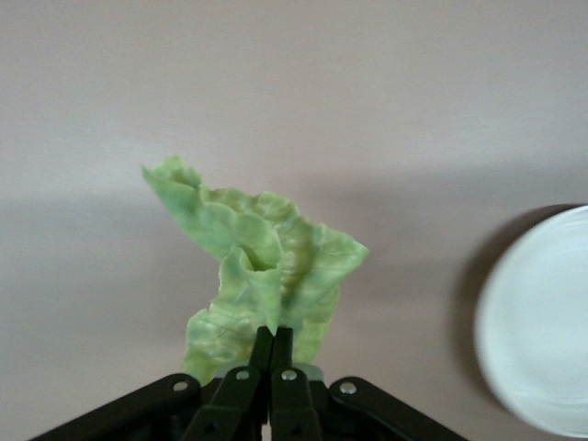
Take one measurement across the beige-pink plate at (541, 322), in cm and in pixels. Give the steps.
Actual size ≈ 16.1 cm
Opposite edges: (530, 230), (530, 424)
Apparent size = 424 − 230 = 194 px
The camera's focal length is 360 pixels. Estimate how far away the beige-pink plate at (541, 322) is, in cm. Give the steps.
Depth = focal length × actual size ÷ apparent size = 360 × 16.1 ÷ 194 = 29.9 cm
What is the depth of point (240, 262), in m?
0.165
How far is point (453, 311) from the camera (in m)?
0.305
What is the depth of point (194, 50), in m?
0.275
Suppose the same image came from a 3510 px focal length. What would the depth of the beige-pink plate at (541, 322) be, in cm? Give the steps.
Depth = focal length × actual size ÷ apparent size = 3510 × 16.1 ÷ 194 = 291.3 cm
